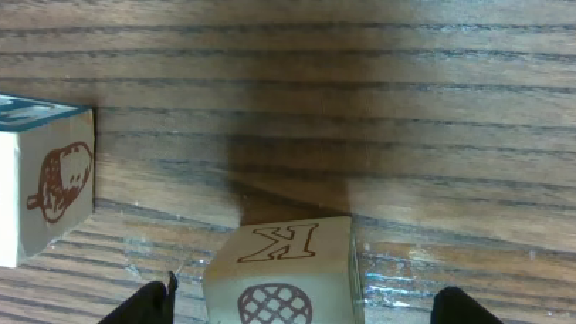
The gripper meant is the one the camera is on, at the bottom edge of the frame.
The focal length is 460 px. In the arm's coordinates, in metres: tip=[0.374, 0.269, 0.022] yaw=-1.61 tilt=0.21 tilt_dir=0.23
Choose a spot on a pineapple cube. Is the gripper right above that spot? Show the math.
Pineapple cube: pixel (284, 309)
Spot straight below the gripper: (314, 309)
Error right in the image ≈ -0.006 m
Error up in the image ≈ 0.002 m
Image right, in the arm's axes = (cos(yaw), sin(yaw)) = (cos(-1.61), sin(-1.61)) = (-0.039, -0.999)
Image up, in the arm's axes = (-sin(yaw), cos(yaw)) = (0.999, -0.039)
Move = error right * image right + error up * image up = -0.006 * (-0.039, -0.999) + 0.002 * (0.999, -0.039) = (0.002, 0.006) m
Target = tip + move = (0.374, 0.269) + (0.002, 0.006) = (0.376, 0.275) m
Distance to move = sqrt(0.002^2 + 0.006^2) = 0.006 m
Lined up (within 0.02 m)? 0.006 < 0.02, so yes
